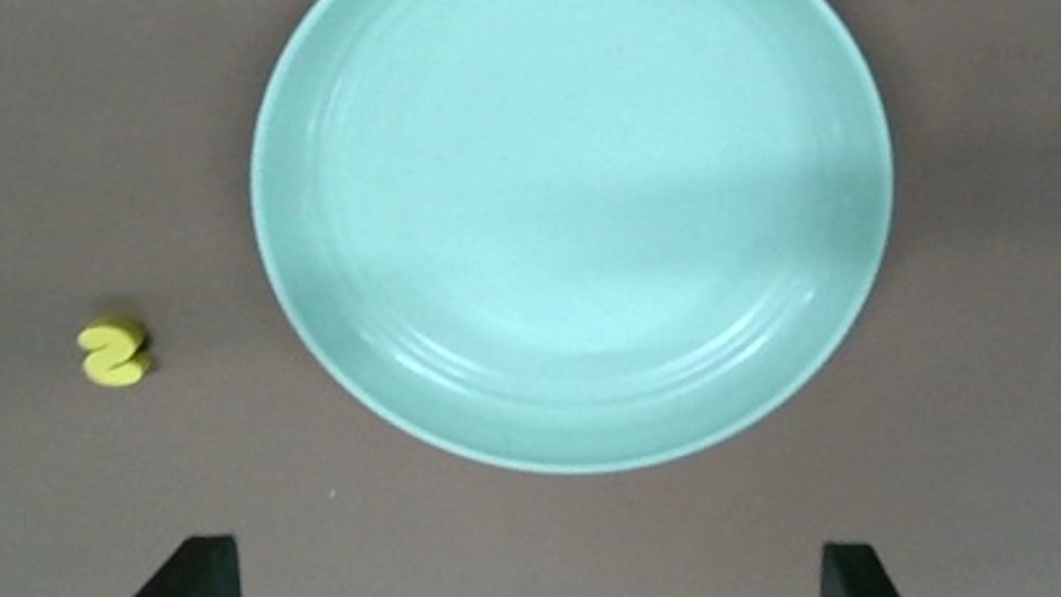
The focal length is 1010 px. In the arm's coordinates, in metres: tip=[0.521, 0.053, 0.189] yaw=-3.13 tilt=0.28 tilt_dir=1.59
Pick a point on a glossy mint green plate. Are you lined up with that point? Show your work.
Glossy mint green plate: at (574, 142)
Going straight down, the gripper lands at: (563, 166)
Error right in the image ~ 0.004 m
Error up in the image ~ 0.008 m
Image right, in the arm's axes = (cos(yaw), sin(yaw)) = (cos(-3.13), sin(-3.13)) = (-1.000, -0.012)
Image up, in the arm's axes = (-sin(yaw), cos(yaw)) = (0.012, -1.000)
Move = error right * image right + error up * image up = 0.004 * (-1.000, -0.012) + 0.008 * (0.012, -1.000) = (-0.004, -0.008) m
Goal = tip + move = (0.521, 0.053) + (-0.004, -0.008) = (0.517, 0.045) m
Distance to move = sqrt((-0.004)**2 + (-0.008)**2) = 0.009 m
Lined up (within 0.02 m)? 0.009 < 0.02, so yes
